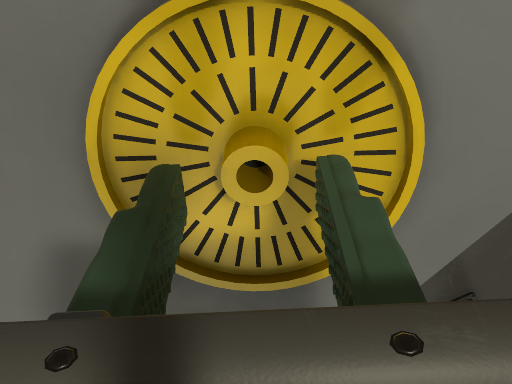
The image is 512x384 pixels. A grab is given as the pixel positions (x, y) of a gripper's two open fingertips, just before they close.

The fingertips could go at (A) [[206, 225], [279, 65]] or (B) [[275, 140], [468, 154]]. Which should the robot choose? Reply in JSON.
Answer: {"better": "A", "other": "finger_hits_object"}

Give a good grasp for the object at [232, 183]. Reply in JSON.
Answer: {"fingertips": [[194, 153], [317, 165]]}

